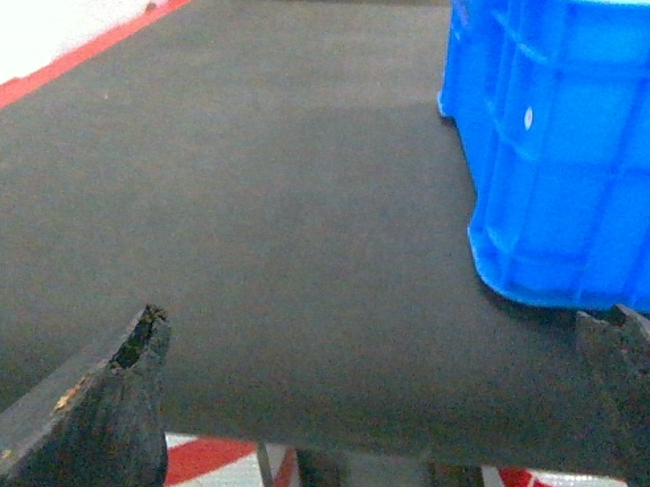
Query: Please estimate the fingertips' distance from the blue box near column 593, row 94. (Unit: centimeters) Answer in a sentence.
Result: The straight-line distance between the gripper tips and the blue box near column 593, row 94 is 18.2 centimeters.
